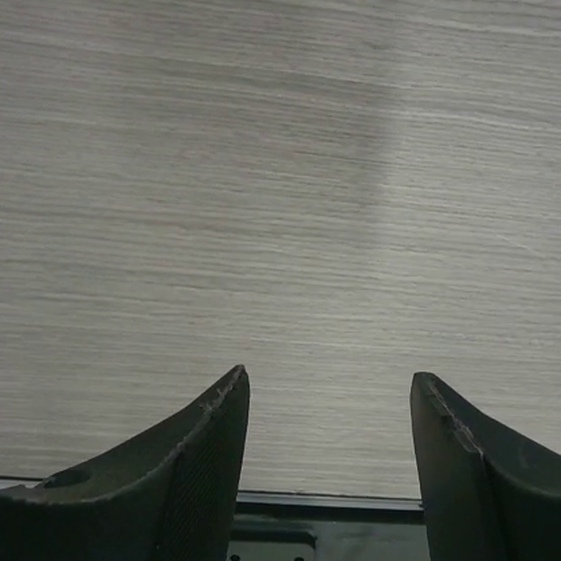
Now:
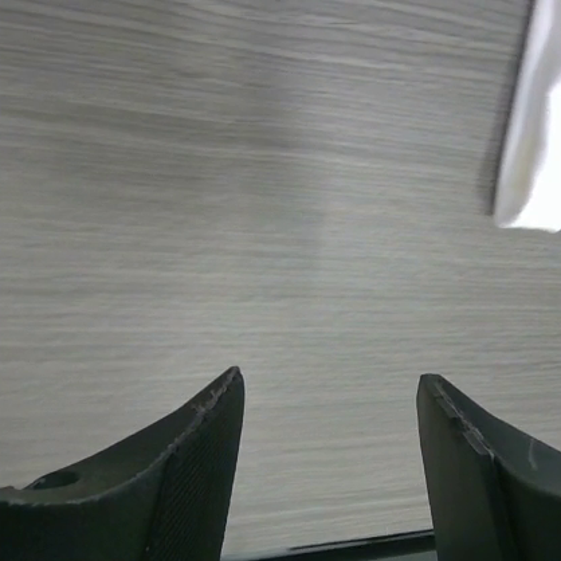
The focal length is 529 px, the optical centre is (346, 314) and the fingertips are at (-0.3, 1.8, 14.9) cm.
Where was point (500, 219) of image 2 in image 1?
out of view
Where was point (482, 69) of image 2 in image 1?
out of view
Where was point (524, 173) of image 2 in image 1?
out of view
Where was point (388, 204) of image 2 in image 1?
[544, 165]
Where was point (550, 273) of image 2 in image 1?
out of view
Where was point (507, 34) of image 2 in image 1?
out of view
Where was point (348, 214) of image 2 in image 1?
[505, 173]
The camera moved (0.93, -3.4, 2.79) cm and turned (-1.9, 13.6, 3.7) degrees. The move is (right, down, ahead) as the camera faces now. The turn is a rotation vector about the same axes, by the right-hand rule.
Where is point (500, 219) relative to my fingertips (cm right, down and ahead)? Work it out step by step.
Match in image 1: out of view, so can't triangulate
Depth ≈ 23.7 cm
Right of the camera = (x − centre x) × depth ÷ focal length = (500 − 346) × 23.7 ÷ 529 = 6.9 cm
Down from the camera = (y − centre y) × depth ÷ focal length = (219 − 314) × 23.7 ÷ 529 = -4.3 cm
From the fingertips = (right, down, depth) − fingertips = (6.9, -4.3, 23.7) − (-0.3, 1.8, 14.9) = (7.2, -6.1, 8.8) cm
Between the fingers? no
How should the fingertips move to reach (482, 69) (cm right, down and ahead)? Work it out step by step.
Match in image 1: out of view, so can't triangulate
Depth ≈ 21.4 cm
Right of the camera = (x − centre x) × depth ÷ focal length = (482 − 346) × 21.4 ÷ 529 = 5.5 cm
Down from the camera = (y − centre y) × depth ÷ focal length = (69 − 314) × 21.4 ÷ 529 = -9.9 cm
From the fingertips = (right, down, depth) − fingertips = (5.5, -9.9, 21.4) − (-0.3, 1.8, 14.9) = (5.8, -11.7, 6.5) cm
Between the fingers? no
